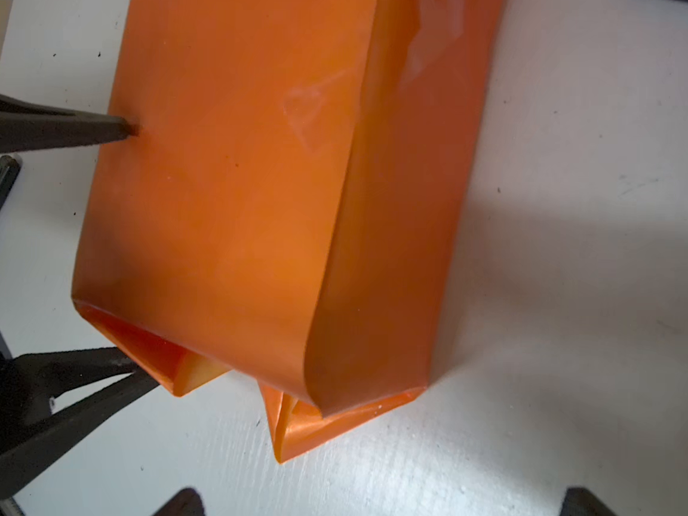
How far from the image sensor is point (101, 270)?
17.3 cm

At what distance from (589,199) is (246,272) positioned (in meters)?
0.113

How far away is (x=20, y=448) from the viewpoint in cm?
17.2

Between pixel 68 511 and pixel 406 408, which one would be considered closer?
pixel 406 408

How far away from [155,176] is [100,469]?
228 mm

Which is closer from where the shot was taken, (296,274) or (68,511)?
(296,274)

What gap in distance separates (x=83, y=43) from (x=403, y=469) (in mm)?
449

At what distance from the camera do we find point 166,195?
15.1cm

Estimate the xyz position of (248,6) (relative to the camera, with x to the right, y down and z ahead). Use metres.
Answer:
(-0.030, -0.076, 0.138)

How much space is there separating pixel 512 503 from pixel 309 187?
117 millimetres

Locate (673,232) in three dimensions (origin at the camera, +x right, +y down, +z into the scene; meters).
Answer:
(0.101, -0.007, 0.113)

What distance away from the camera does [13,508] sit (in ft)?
1.145

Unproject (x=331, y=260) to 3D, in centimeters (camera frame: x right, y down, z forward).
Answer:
(-0.3, 0.1, 10.5)

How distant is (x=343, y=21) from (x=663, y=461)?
14.8cm

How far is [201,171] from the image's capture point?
0.140m

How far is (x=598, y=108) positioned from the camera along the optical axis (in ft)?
0.432

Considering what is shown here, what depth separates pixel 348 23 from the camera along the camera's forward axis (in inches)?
4.37

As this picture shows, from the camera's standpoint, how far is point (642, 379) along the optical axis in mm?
111

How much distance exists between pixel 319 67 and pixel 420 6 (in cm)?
3.3

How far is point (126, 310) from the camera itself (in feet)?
0.516

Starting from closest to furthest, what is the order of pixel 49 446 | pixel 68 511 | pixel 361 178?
pixel 361 178 → pixel 49 446 → pixel 68 511

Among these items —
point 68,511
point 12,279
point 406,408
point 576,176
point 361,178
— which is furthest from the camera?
point 12,279

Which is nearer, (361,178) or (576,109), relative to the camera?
(361,178)
